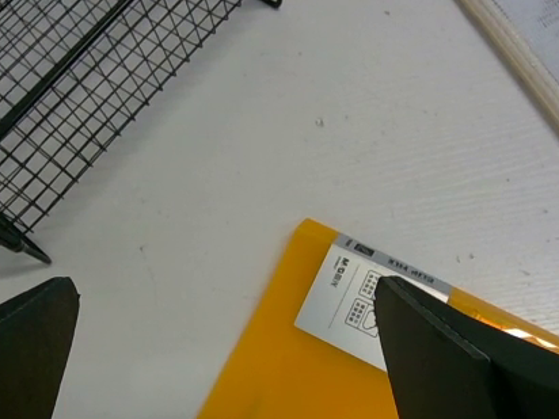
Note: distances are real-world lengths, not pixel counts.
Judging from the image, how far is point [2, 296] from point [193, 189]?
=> 14.3cm
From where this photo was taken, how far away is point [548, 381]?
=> 7.4cm
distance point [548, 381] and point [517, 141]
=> 29.5cm
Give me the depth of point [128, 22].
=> 39.8cm
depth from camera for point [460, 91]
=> 35.6cm
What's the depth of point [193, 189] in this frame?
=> 34.7cm
